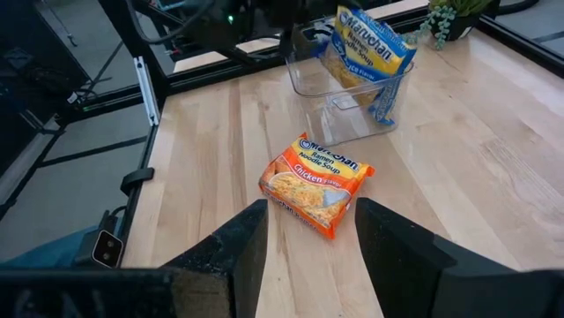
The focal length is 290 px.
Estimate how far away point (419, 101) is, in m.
0.489
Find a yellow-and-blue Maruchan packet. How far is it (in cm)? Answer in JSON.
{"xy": [367, 56], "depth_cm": 39.9}
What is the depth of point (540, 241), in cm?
30.0
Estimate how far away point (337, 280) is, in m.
0.316
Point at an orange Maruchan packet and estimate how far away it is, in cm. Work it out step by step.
Position in the image: (312, 179)
Edge pixels: (293, 213), (331, 152)
Span in pixels = √((331 − 293)² + (213 − 152)²) = 72 px
Physical span ≈ 10.1 cm
Distance = focal length × physical span ÷ span in pixels = 290 × 10.1 ÷ 72 = 40.7 cm
